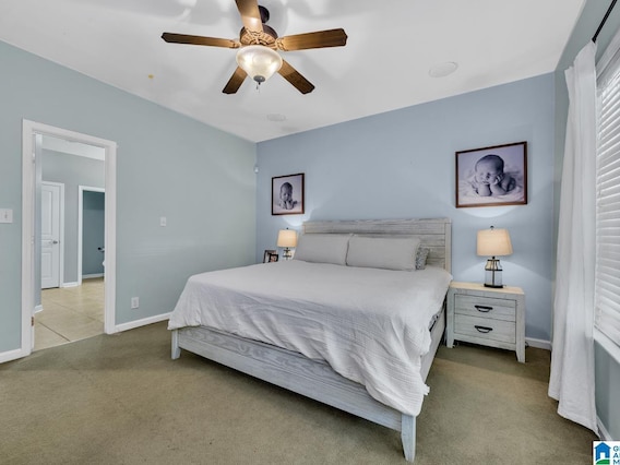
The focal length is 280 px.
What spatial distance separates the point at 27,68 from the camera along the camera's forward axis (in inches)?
92.8

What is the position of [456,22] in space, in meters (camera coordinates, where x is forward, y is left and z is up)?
(2.03, -1.06, 1.51)

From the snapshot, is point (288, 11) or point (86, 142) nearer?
point (288, 11)

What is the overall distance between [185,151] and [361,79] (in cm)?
234

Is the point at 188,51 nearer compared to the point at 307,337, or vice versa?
the point at 307,337

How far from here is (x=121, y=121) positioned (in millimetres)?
2991

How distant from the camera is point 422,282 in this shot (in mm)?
2182

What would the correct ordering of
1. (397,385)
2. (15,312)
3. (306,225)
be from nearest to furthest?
(397,385)
(15,312)
(306,225)

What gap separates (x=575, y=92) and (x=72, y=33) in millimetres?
3500

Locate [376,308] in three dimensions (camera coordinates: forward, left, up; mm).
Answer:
(1466, -344, -398)

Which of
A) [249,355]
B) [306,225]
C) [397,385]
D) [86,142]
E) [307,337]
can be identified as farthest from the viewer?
[306,225]

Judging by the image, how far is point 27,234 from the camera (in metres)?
2.36

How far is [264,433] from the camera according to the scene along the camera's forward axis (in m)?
1.51

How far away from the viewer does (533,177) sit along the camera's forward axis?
2.73m

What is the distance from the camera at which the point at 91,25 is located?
6.72 feet

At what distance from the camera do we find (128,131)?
9.98ft

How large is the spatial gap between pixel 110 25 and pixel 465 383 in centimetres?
369

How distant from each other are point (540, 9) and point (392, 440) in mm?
2865

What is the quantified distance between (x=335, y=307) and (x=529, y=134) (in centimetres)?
270

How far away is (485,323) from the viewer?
2464mm

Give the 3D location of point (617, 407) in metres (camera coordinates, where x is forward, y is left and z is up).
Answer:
(1.37, -1.48, -0.85)

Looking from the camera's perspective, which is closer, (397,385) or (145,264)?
(397,385)

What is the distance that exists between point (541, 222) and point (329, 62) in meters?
2.48
